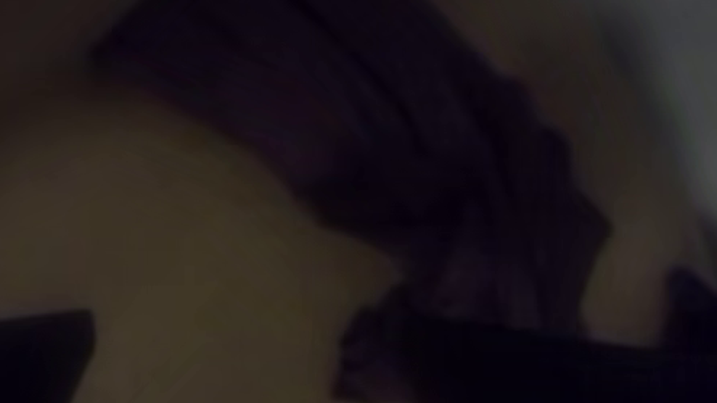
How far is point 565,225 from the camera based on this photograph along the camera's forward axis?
0.963ft

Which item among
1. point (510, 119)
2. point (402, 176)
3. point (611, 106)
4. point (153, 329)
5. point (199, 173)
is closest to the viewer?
point (153, 329)

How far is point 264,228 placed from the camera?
0.779 feet

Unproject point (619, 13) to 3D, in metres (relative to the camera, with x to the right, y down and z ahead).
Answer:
(0.308, -0.206, 0.485)

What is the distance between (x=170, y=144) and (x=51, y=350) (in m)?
0.169

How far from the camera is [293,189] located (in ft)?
0.816

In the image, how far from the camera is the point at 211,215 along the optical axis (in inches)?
8.99

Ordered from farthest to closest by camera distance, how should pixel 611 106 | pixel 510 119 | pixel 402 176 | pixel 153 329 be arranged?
pixel 611 106 > pixel 510 119 > pixel 402 176 > pixel 153 329

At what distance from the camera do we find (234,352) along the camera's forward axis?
215mm

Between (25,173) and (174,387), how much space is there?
0.406 feet

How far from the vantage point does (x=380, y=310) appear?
25.0cm

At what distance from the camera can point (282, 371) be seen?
0.221 m

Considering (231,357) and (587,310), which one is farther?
(587,310)

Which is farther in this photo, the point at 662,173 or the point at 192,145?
the point at 662,173

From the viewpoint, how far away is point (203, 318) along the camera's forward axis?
0.214 metres

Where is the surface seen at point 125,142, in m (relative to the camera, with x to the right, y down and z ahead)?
(-0.111, -0.029, 0.220)

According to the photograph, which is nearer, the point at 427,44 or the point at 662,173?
the point at 427,44

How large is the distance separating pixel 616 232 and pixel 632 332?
2.99 inches

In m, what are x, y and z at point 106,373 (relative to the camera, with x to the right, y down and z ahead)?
(-0.107, 0.077, 0.189)

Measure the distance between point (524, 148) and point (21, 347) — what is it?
0.287 metres

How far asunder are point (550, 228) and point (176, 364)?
0.223 m

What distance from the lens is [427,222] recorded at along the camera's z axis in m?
0.268

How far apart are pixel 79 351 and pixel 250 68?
196 millimetres
